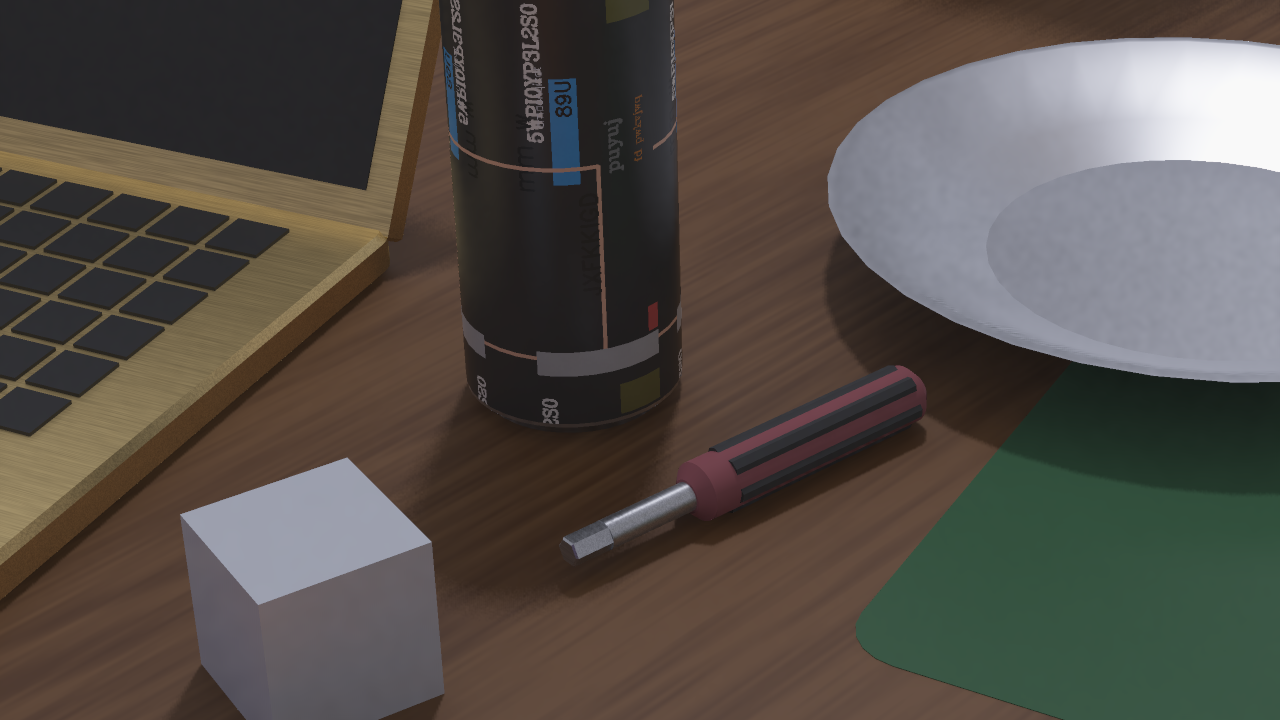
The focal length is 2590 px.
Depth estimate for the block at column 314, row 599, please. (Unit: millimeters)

503

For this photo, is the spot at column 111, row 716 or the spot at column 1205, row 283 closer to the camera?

spot at column 111, row 716

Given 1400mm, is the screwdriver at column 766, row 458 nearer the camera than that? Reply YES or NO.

YES

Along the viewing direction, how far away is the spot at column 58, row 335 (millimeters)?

640

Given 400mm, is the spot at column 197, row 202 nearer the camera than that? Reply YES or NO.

NO

